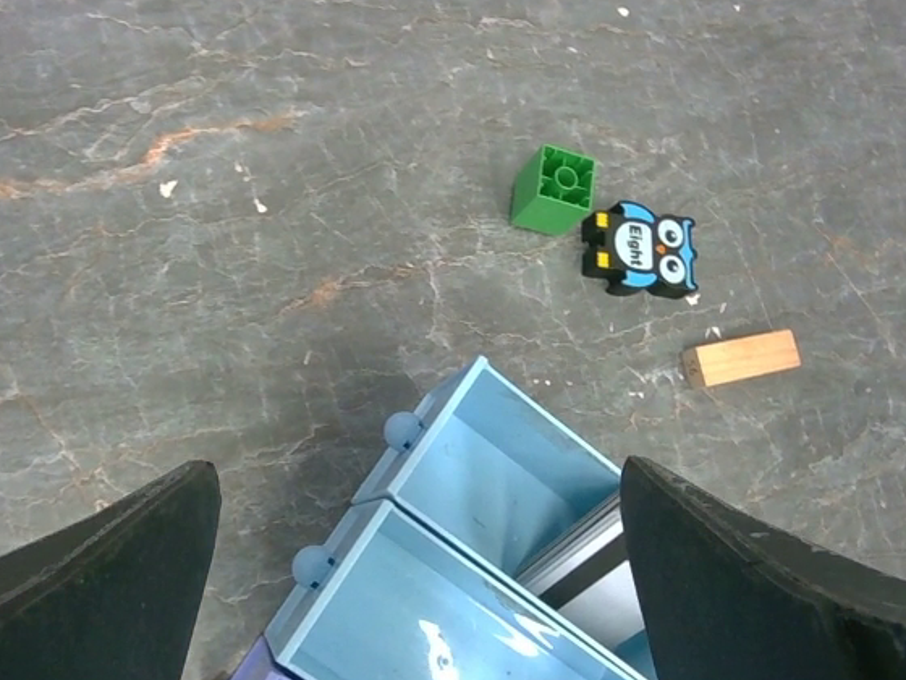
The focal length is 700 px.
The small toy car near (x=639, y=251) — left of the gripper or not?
no
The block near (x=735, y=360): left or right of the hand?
right
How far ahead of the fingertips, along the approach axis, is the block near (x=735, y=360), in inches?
7.7 in
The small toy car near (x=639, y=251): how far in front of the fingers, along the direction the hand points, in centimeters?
24.0 cm
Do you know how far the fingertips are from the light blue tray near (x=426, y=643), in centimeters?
22.8 cm
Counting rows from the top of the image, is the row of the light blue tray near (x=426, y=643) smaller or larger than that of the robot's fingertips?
larger
